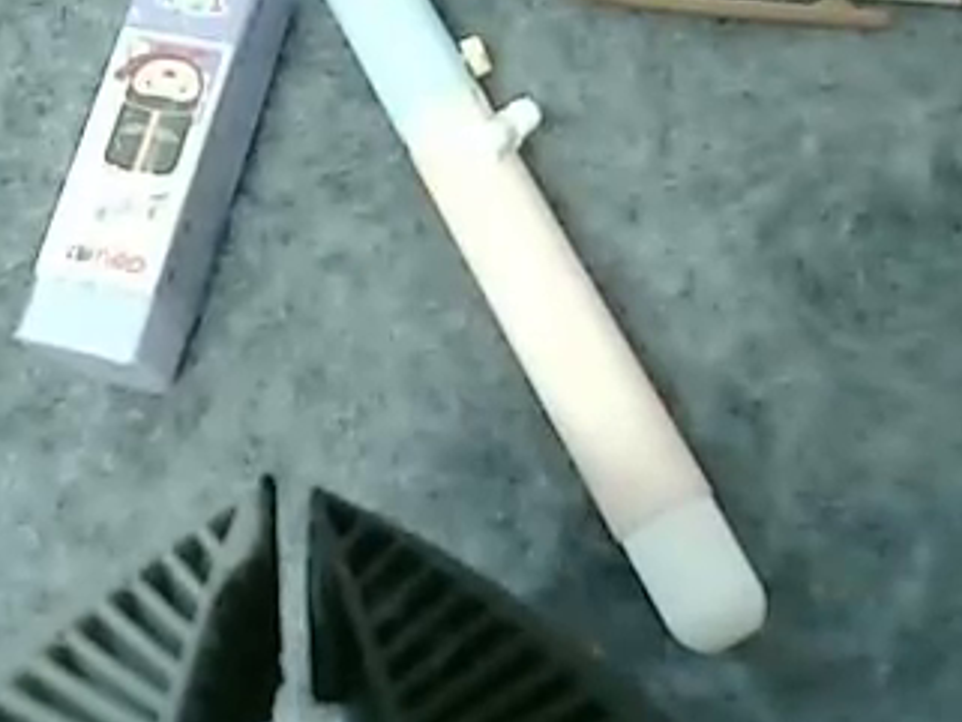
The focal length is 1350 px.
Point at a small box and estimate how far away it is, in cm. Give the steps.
Location: (130, 241)
Opposite edges: (88, 126), (237, 172)
Size in the image = √((237 − 88)² + (172 − 126)²) = 156 px
Real size ≈ 1.9 cm
Distance = focal length × real size ÷ size in the image = 1350 × 1.9 ÷ 156 = 16.4 cm
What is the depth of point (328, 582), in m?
0.116
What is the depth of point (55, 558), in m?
0.163
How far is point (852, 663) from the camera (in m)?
0.146
